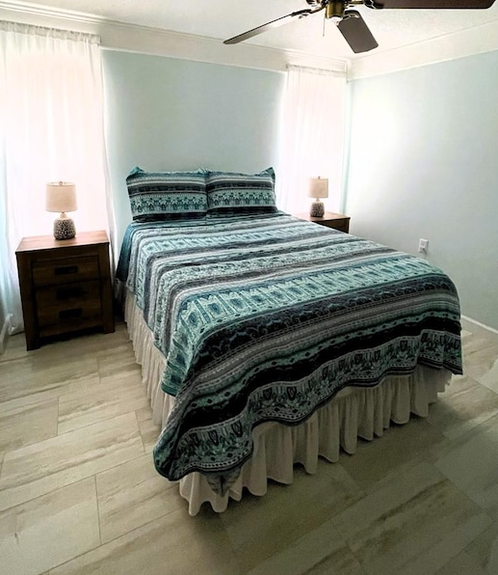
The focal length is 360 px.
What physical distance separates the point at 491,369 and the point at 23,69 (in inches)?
149

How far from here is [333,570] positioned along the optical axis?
4.42 ft

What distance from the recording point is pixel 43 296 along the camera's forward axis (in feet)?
8.13

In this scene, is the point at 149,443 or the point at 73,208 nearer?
the point at 149,443

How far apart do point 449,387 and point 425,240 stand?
1.46 m

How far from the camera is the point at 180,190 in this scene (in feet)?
9.40

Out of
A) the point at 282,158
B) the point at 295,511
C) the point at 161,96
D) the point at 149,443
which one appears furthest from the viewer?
the point at 282,158

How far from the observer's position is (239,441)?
4.48 ft

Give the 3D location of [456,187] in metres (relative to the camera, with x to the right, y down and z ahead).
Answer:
(1.67, -0.82, 2.96)

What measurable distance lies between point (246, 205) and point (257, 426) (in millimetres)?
2032

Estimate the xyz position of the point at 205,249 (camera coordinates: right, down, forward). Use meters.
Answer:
(-0.26, -0.23, 2.16)

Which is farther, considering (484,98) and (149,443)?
(484,98)

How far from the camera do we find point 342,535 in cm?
146

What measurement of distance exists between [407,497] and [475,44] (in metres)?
3.03

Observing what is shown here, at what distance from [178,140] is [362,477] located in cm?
278

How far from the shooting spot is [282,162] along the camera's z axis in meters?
3.67

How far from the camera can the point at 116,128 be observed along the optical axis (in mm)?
2835

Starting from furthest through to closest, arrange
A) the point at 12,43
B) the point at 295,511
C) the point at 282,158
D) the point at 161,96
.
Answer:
the point at 282,158
the point at 161,96
the point at 12,43
the point at 295,511

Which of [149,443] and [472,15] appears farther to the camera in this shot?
[472,15]

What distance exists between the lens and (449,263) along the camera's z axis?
3.13 meters

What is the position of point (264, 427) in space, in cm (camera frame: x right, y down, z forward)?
(6, 56, 152)

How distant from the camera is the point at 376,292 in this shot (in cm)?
172

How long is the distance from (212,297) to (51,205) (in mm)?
1610
